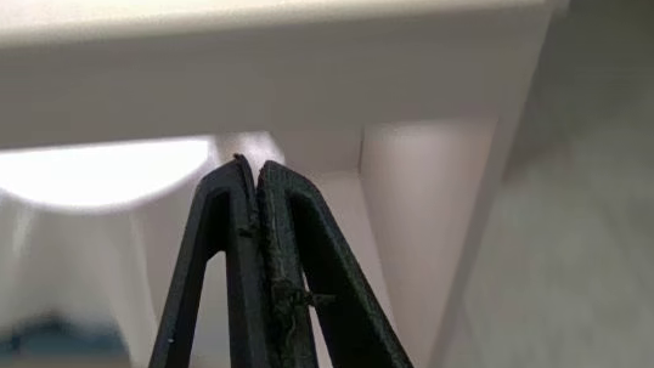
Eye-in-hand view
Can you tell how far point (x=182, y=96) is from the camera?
50 cm

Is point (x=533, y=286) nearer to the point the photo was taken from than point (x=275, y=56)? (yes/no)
no

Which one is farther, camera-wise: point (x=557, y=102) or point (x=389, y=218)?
point (x=557, y=102)

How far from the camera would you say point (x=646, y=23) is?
195 cm

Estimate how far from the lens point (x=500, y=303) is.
142 cm

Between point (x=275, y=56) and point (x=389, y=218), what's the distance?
45 cm

